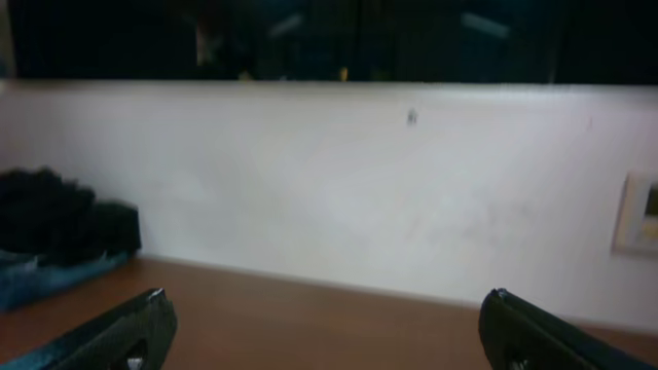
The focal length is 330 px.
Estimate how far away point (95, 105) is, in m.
0.74
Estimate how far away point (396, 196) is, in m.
0.62
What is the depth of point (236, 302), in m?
0.59
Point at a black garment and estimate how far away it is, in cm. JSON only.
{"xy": [65, 227], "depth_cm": 60.9}
